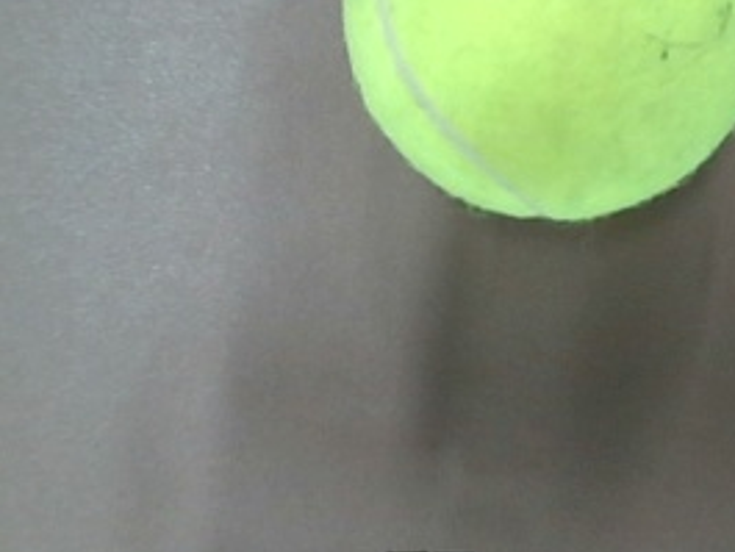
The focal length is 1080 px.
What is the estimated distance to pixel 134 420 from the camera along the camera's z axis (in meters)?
0.209

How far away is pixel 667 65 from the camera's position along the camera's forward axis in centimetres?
14.8

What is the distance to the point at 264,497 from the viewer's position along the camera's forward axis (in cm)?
21.0

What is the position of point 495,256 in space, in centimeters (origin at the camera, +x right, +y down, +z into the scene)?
(2.4, -0.4, 20.1)

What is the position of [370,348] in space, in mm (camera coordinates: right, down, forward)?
(1, 13, 205)

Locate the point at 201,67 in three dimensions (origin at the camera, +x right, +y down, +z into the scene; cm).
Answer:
(-3.0, -3.8, 19.7)

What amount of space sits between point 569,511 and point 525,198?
0.076 m

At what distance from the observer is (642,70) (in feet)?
0.487

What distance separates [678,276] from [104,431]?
112mm

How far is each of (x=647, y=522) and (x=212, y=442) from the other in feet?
0.280

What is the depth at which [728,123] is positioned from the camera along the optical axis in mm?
160

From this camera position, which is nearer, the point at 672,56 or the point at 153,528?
the point at 672,56

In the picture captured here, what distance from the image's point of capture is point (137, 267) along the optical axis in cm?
20.4

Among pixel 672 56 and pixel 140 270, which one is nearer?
pixel 672 56

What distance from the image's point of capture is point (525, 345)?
204 millimetres

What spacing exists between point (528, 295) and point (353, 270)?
0.109 feet

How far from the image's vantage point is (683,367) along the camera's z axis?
20.3 centimetres

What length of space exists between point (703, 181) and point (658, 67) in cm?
5.5

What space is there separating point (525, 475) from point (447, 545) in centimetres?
2.0

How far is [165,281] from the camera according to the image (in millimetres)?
204
